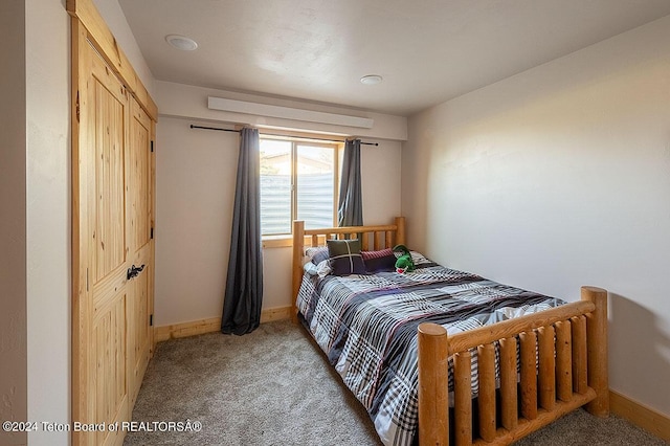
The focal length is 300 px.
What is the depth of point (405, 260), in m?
3.010
